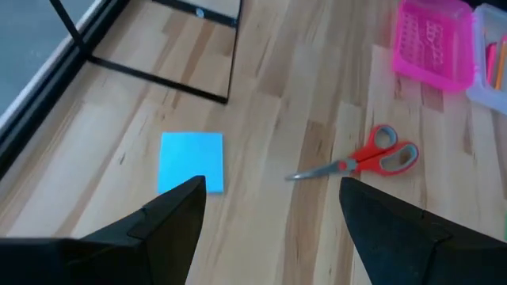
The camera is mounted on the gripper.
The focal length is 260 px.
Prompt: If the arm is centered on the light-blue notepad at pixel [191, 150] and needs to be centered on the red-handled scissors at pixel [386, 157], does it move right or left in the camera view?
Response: right

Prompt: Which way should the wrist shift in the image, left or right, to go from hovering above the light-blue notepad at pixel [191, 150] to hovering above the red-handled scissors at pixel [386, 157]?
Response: right

